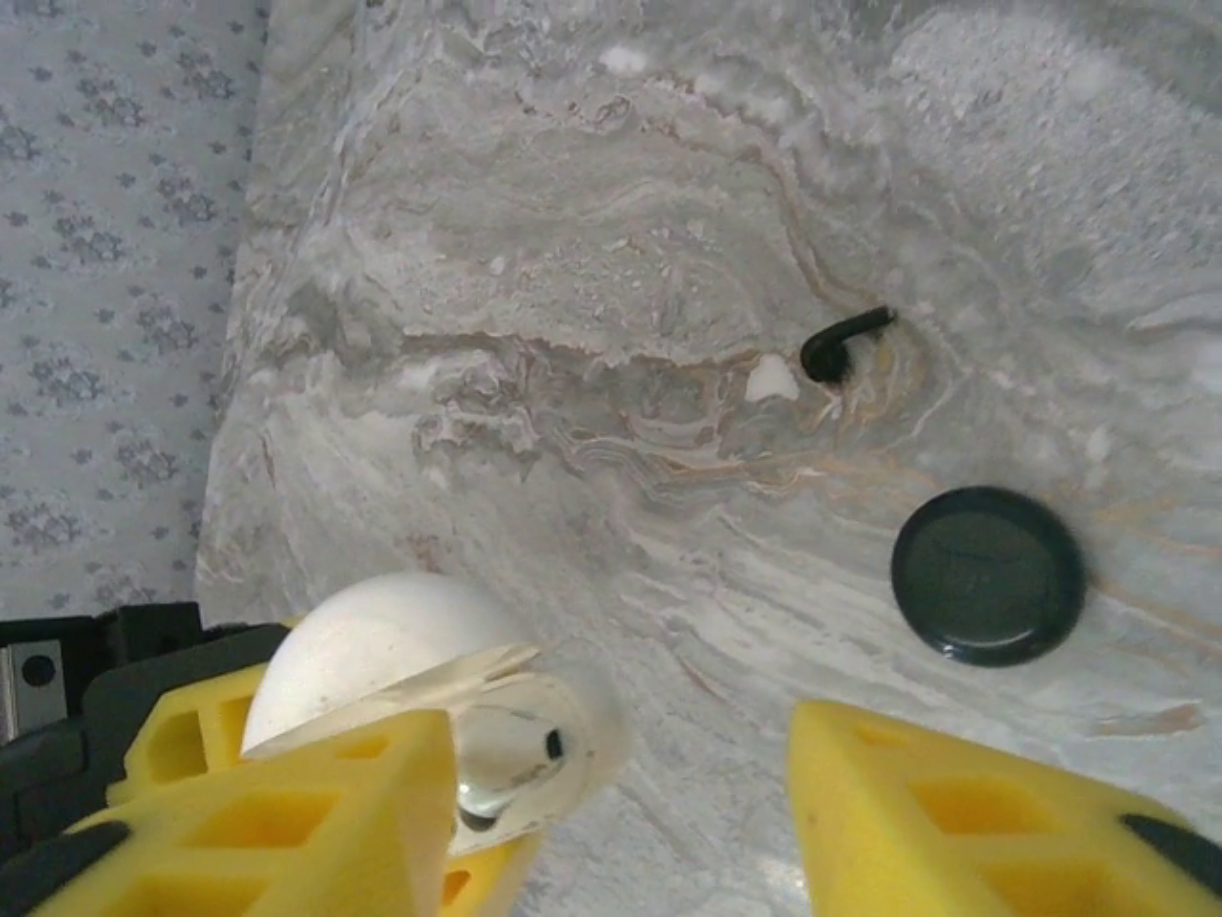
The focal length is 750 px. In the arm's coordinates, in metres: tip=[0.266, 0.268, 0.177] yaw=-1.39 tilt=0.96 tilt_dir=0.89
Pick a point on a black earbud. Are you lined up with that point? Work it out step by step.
Black earbud: at (825, 358)
Spot straight below the gripper: (1009, 675)
Error right in the picture ≈ -0.041 m
Error up in the picture ≈ 0.102 m
Picture right, in the arm's axes = (cos(yaw), sin(yaw)) = (cos(-1.39), sin(-1.39)) = (0.180, -0.984)
Picture up, in the arm's axes = (-sin(yaw), cos(yaw)) = (0.984, 0.180)
Move = error right × picture right + error up × picture up = -0.041 × (0.180, -0.984) + 0.102 × (0.984, 0.180) = (0.093, 0.059) m
New position = tip + move = (0.266, 0.268) + (0.093, 0.059) = (0.359, 0.327) m
Distance to move = √(0.093² + 0.059²) = 0.110 m
Lined up (within 0.02 m)? 0.110 ≥ 0.02, so no
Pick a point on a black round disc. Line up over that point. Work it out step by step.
Black round disc: at (986, 568)
Spot straight below the gripper: (1009, 675)
Error right in the picture ≈ 0.003 m
Error up in the picture ≈ 0.028 m
Picture right, in the arm's axes = (cos(yaw), sin(yaw)) = (cos(-1.39), sin(-1.39)) = (0.180, -0.984)
Picture up, in the arm's axes = (-sin(yaw), cos(yaw)) = (0.984, 0.180)
Move = error right × picture right + error up × picture up = 0.003 × (0.180, -0.984) + 0.028 × (0.984, 0.180) = (0.028, 0.002) m
New position = tip + move = (0.266, 0.268) + (0.028, 0.002) = (0.294, 0.270) m
Distance to move = √(0.028² + 0.002²) = 0.028 m
Lined up to begin with (within 0.02 m)? 0.028 ≥ 0.02, so no
